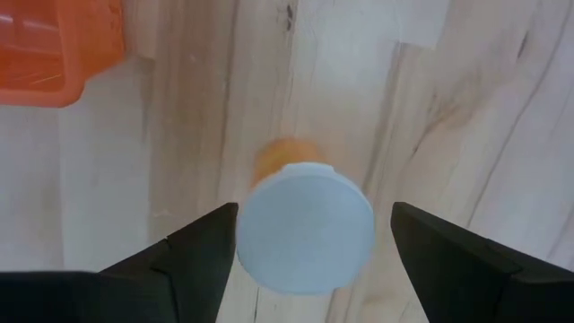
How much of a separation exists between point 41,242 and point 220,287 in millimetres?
133

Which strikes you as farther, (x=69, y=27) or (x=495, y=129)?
(x=495, y=129)

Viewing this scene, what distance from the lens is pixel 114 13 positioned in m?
0.121

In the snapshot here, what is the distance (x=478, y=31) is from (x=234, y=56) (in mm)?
120

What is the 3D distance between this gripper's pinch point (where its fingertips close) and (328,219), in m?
0.020

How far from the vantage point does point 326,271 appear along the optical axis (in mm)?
94

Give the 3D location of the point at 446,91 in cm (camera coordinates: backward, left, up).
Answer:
(-14.9, -8.1, 3.7)

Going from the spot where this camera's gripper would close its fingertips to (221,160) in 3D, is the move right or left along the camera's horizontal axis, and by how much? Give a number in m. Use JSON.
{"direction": "left", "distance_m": 0.045}

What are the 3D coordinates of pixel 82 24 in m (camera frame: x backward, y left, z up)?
(-0.086, 0.062, 0.041)

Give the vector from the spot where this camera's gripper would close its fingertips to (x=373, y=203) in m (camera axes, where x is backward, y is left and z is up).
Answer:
(-0.055, -0.038, -0.004)

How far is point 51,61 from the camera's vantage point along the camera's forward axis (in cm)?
12.5

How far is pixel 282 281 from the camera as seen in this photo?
9.4 cm

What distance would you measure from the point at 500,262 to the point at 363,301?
0.138m

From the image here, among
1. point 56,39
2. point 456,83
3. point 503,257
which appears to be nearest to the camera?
point 503,257

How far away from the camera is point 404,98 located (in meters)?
0.148

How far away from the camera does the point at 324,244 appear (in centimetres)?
9.2

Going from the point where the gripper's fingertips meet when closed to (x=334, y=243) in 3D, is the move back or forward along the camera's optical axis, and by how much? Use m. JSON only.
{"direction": "back", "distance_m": 0.017}

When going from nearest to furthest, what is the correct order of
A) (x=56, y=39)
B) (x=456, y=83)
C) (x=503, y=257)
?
(x=503, y=257), (x=56, y=39), (x=456, y=83)

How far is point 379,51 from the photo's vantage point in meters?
0.141

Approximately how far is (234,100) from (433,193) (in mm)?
121

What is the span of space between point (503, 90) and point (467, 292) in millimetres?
129

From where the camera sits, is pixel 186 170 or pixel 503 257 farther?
pixel 186 170

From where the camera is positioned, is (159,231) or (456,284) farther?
(159,231)

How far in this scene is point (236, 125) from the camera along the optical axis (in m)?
0.146

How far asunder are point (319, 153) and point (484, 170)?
9.6 centimetres

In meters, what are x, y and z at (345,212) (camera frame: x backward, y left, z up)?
(-0.090, -0.018, -0.015)

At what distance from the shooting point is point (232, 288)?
17.3cm
